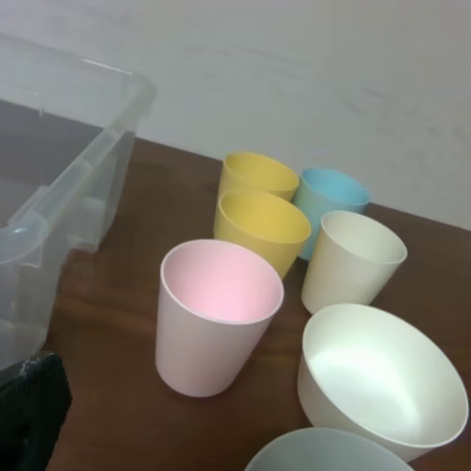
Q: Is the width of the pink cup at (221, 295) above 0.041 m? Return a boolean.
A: true
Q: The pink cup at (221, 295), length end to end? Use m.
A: 0.099
